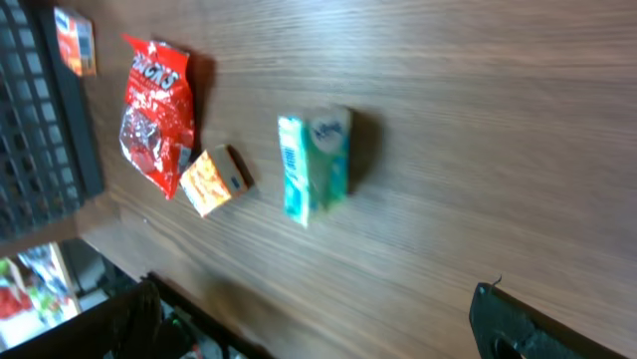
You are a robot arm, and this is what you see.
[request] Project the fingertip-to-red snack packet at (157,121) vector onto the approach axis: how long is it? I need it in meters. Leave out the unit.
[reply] 0.254
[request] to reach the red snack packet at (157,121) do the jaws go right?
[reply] no
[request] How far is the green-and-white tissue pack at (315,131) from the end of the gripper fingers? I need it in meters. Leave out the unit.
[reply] 0.127
